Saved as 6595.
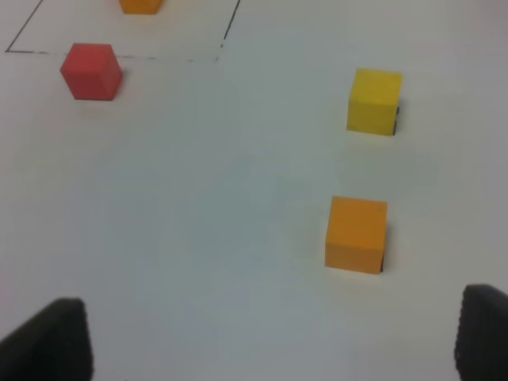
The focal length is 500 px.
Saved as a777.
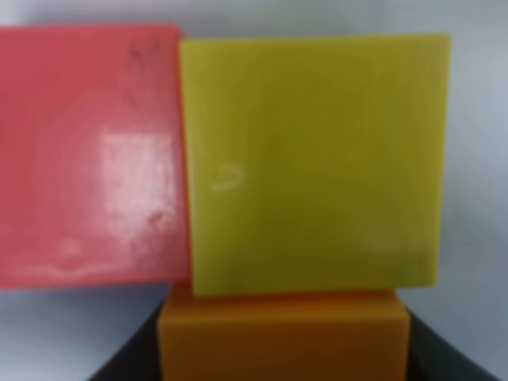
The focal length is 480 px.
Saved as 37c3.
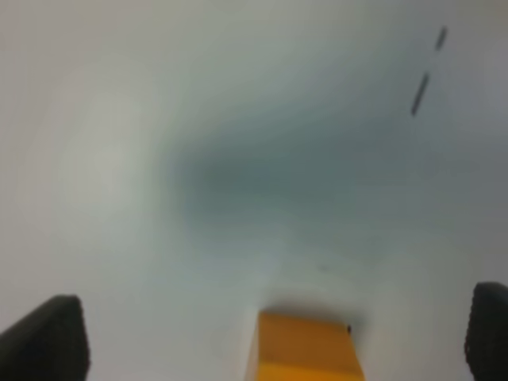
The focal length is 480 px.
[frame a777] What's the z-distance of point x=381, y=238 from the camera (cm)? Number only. 8.6
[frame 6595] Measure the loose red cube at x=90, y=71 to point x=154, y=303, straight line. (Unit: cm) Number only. 22.2
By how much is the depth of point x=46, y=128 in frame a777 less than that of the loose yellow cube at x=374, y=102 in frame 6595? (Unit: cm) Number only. 32.9
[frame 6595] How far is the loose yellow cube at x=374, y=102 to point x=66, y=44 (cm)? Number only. 34.8
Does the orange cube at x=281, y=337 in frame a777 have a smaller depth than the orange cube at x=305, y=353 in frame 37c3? Yes
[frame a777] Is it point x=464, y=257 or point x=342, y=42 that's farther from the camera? point x=464, y=257
